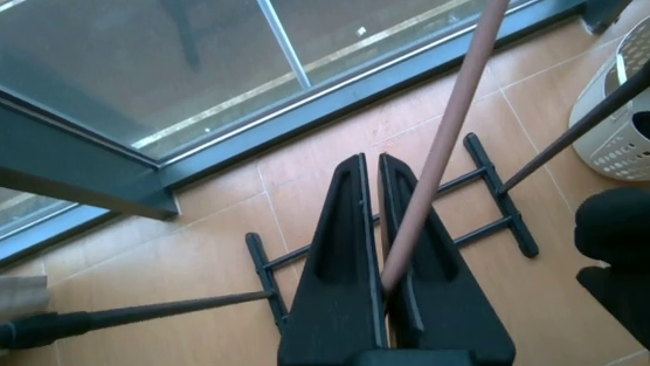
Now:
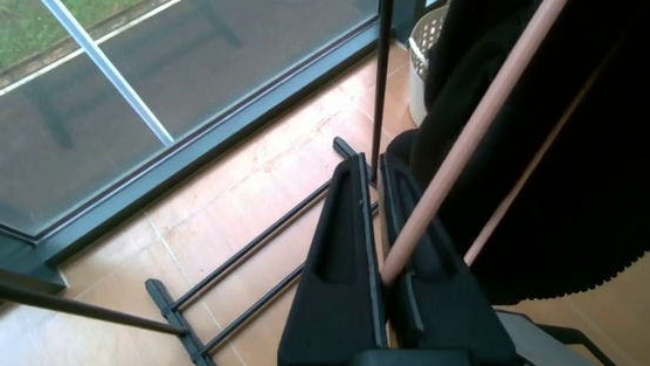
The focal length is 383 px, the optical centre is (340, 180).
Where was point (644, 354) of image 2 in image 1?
out of view
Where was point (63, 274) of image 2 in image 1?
[177, 200]
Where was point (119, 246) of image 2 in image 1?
[227, 188]
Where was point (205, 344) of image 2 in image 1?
[288, 310]
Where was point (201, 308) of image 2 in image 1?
[291, 272]
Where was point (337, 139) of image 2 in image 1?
[470, 136]
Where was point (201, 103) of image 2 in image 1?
[334, 59]
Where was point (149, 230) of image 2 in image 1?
[256, 181]
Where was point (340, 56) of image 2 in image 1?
[504, 28]
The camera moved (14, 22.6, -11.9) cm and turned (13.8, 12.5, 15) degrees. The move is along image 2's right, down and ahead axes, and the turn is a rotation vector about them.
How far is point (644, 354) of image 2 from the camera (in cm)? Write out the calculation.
Same point in image 1: out of view, so can't triangulate
Estimated depth ~ 104.0 cm
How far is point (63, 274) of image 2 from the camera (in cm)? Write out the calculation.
Same point in image 1: (177, 200)
Lens distortion: small
With the camera's turn undone = (177, 200) rotated by (-13.8, -12.5, -15) degrees = (79, 368)
Disparity in y = 368 - 274 = 94 px
Pixels from centre = 368 - 180 = 188 px
Depth = (focal length * move down - pixels from centre * move ahead) / disparity = (383 * 22.6 - 188 * (-11.9)) / 94 = (8655.8 - (-2237.2)) / 94 = 10893 / 94 = 115.9 cm
